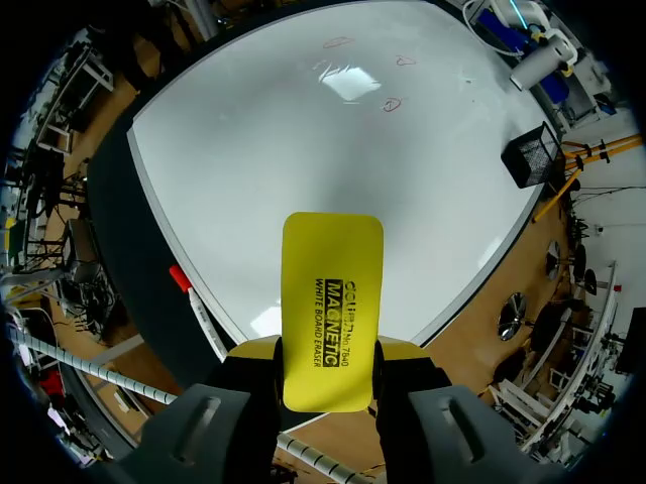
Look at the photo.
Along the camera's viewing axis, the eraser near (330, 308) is 0.088 metres out.
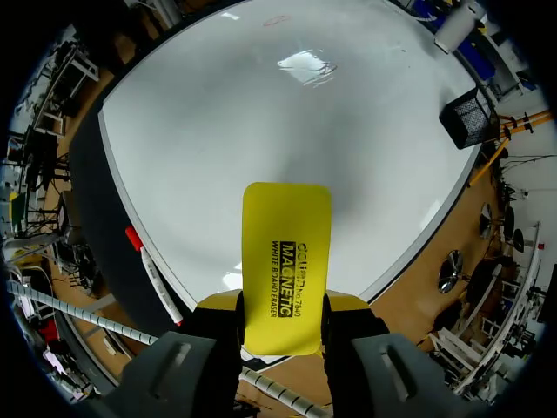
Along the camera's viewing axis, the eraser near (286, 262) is 0.091 metres out.
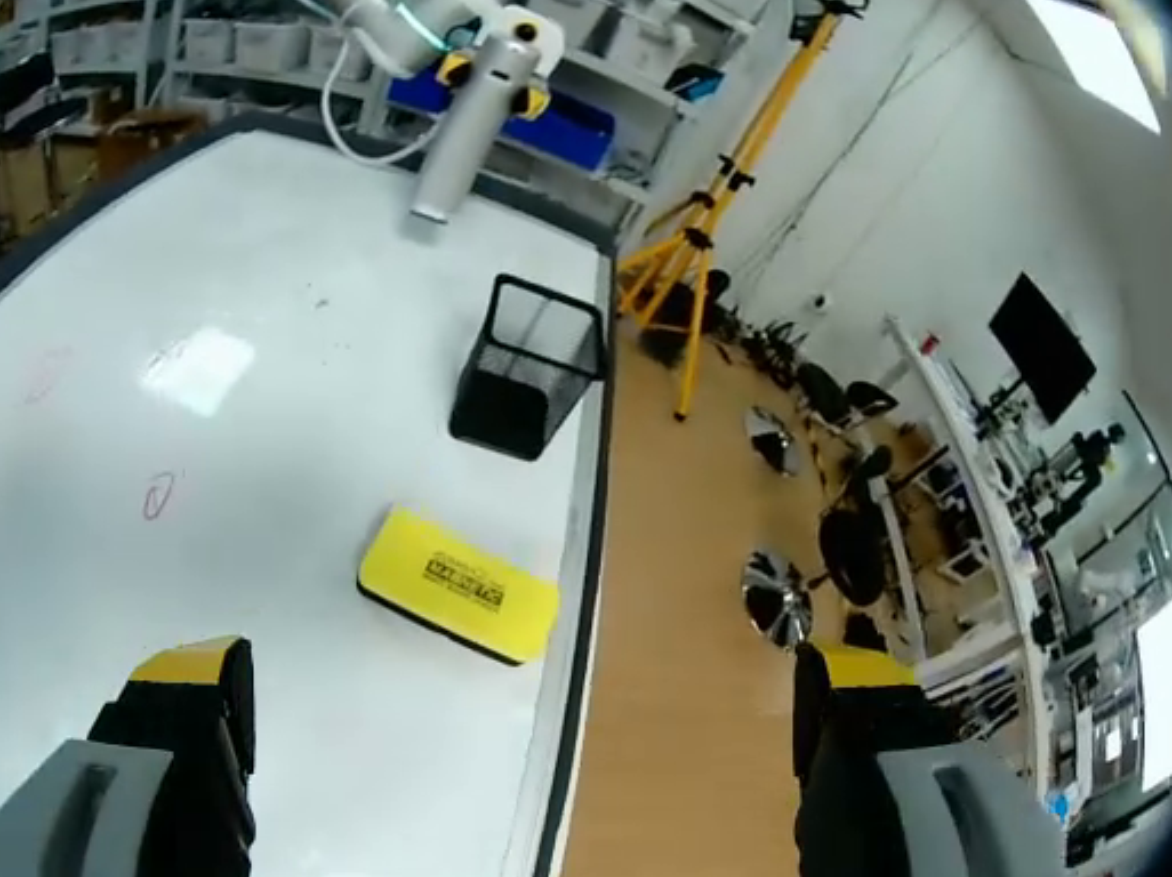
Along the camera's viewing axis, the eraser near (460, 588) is 0.250 metres out.
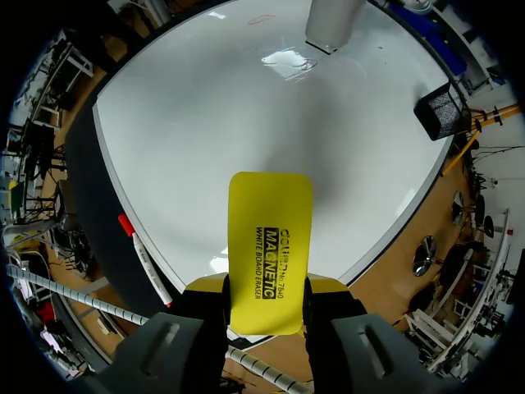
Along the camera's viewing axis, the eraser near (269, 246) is 0.091 metres out.
